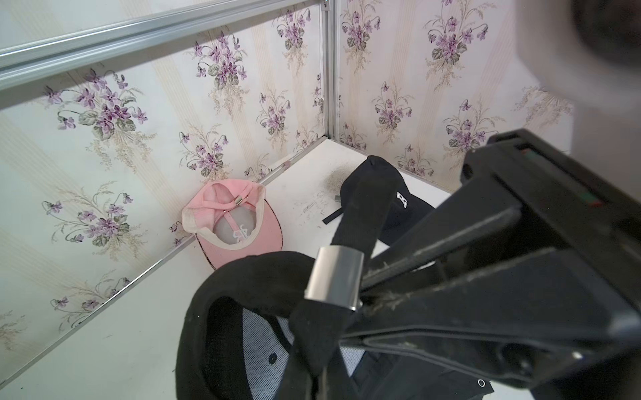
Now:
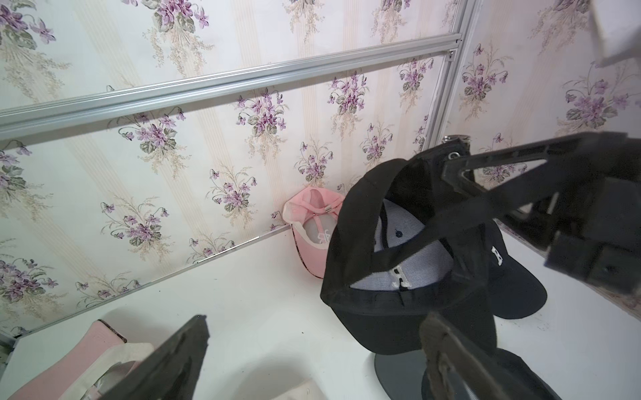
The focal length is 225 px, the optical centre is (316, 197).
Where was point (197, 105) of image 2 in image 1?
out of view
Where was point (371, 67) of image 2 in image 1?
[239, 24]
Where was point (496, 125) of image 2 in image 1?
[381, 74]
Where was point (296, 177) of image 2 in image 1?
[188, 176]
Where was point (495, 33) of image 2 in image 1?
out of view
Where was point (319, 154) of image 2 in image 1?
[208, 141]
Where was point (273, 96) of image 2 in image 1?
[109, 79]
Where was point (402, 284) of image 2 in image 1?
moved
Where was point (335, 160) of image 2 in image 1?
[232, 144]
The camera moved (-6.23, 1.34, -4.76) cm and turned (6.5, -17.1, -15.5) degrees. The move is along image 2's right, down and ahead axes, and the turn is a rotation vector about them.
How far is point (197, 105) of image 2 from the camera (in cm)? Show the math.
In image 1: out of view, so can't triangulate
Depth: about 44.9 cm
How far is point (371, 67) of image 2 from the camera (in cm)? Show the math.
In image 1: (239, 24)
Lens distortion: small, but non-square pixels can throw off triangulation
Depth: about 57.4 cm
